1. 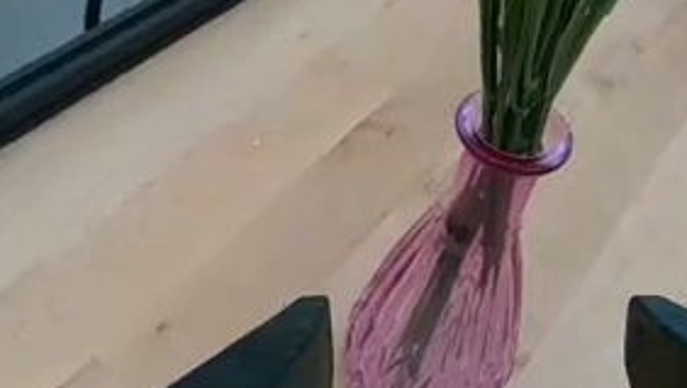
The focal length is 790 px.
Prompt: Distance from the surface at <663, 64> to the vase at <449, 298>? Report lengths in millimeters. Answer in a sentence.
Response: The straight-line distance between the vase at <449, 298> and the surface at <663, 64> is 320 mm.

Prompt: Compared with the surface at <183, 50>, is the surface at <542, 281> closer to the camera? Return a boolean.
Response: True

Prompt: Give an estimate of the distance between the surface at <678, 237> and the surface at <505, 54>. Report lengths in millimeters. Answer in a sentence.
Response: Measured point to point, the surface at <678, 237> and the surface at <505, 54> are 256 mm apart.

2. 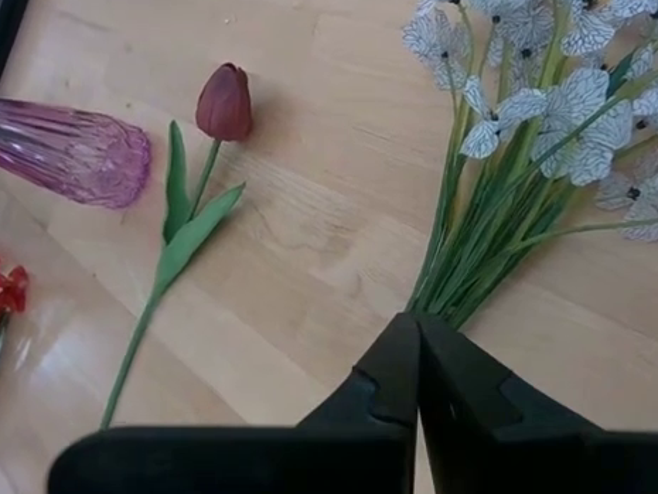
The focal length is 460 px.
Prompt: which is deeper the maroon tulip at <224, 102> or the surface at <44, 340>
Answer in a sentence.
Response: When the maroon tulip at <224, 102> and the surface at <44, 340> are compared by camera distance, the farther is the surface at <44, 340>.

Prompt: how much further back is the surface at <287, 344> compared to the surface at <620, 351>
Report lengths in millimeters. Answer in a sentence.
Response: Measured from the camera, the surface at <287, 344> sits behind the surface at <620, 351> by 94 mm.

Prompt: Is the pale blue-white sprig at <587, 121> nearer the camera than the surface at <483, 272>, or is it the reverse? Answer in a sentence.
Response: Of the pale blue-white sprig at <587, 121> and the surface at <483, 272>, the camera is closer to the pale blue-white sprig at <587, 121>.

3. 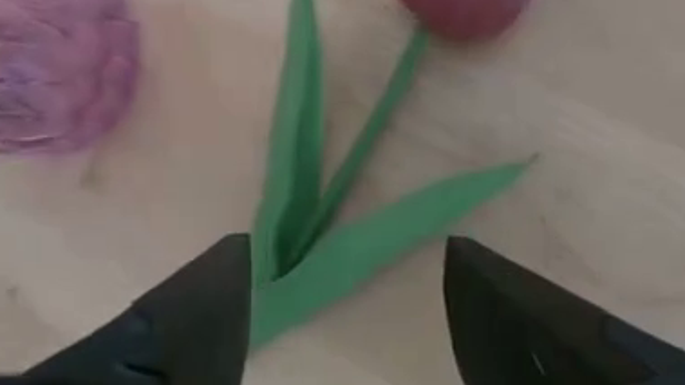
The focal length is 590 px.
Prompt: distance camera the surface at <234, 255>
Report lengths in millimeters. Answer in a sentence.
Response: The depth of the surface at <234, 255> is 92 mm.

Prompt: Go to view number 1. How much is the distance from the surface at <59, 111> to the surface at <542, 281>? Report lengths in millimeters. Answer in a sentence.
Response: Measured in 3D, the distance from the surface at <59, 111> to the surface at <542, 281> is 260 mm.

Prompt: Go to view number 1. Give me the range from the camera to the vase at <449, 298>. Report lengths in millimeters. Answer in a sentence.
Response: As far as I can tell, the vase at <449, 298> is 275 mm from the camera.

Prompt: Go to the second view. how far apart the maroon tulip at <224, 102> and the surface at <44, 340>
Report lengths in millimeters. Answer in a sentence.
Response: The actual distance between the maroon tulip at <224, 102> and the surface at <44, 340> is close to 276 mm.

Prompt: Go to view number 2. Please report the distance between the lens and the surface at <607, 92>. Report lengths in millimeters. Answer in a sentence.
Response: The z-distance from the camera to the surface at <607, 92> is 144 mm.

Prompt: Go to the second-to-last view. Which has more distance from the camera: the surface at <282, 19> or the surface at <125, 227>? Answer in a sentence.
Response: Of the surface at <125, 227> and the surface at <282, 19>, the camera is farther from the surface at <125, 227>.

